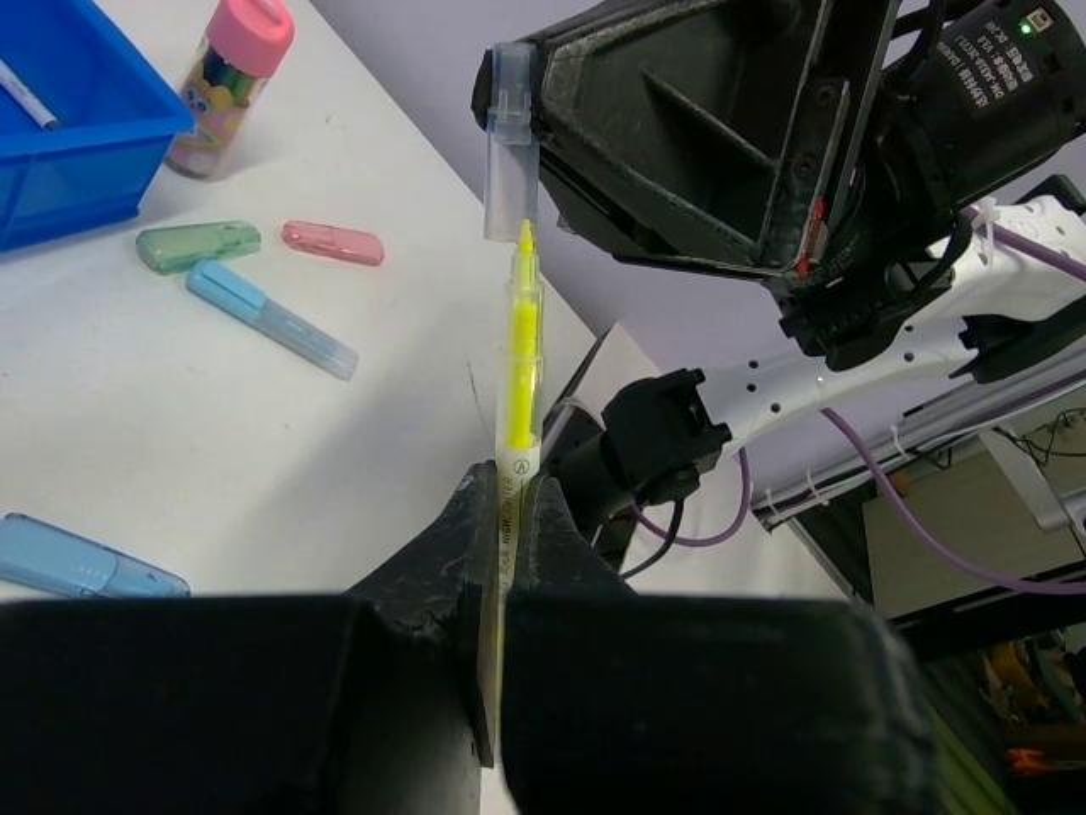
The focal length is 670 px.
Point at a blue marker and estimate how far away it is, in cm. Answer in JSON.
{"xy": [212, 281], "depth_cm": 40.8}
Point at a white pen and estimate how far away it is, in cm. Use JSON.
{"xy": [31, 111], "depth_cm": 38.1}
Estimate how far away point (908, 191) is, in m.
0.24
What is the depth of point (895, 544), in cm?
363.0
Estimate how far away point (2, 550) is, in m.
0.27
